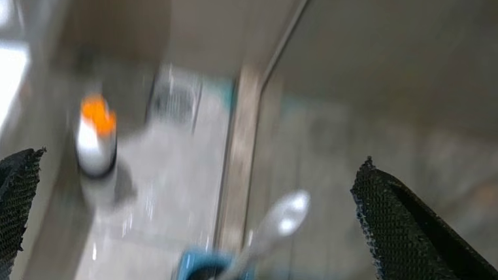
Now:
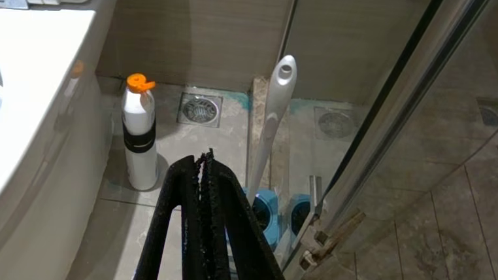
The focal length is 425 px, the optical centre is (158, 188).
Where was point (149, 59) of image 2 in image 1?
[116, 38]
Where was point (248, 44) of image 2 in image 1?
[238, 36]
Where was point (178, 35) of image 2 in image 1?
[154, 16]
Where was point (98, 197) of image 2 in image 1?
[46, 213]
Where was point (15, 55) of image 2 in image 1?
out of view
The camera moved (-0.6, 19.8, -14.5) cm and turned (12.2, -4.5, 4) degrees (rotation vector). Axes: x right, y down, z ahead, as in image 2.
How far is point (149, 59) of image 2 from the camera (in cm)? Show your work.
In image 1: (116, 38)
Lens distortion: small
With the camera's turn undone = (116, 38) rotated by (-12.2, 4.5, -4) degrees = (144, 136)
Shift in y = 136 - 59 = 77 px
Pixels from centre = 136 - 188 = -52 px
Depth = (focal length * move down - pixels from centre * move ahead) / shift = (425 * 19.8 - (-52) * (-14.5)) / 77 = (8415 - 754) / 77 = 7661 / 77 = 99.5 cm
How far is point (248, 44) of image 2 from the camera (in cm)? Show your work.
In image 1: (238, 36)
Lens distortion: small
With the camera's turn undone = (238, 36) rotated by (-12.2, 4.5, -4) degrees = (261, 124)
Shift in y = 124 - 44 = 80 px
Pixels from centre = 124 - 188 = -64 px
Depth = (focal length * move down - pixels from centre * move ahead) / shift = (425 * 19.8 - (-64) * (-14.5)) / 80 = (8415 - 928) / 80 = 7487 / 80 = 93.6 cm
